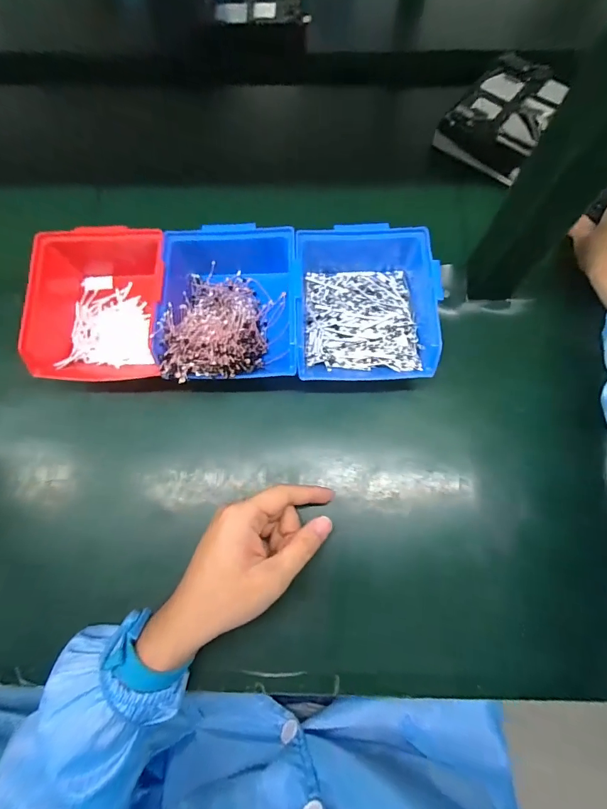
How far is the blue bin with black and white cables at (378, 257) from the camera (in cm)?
36.7
